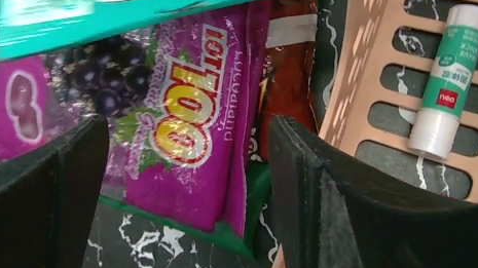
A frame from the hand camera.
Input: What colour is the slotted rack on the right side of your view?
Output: It is tan.
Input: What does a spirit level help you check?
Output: Whether a surface is level
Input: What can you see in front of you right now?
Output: Two dark gripper fingers are over a shiny printed snack-style packet on a dark speckled surface, with a slotted tan rack and a small tube on the right.
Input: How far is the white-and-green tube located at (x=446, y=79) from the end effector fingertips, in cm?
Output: 14.0 cm
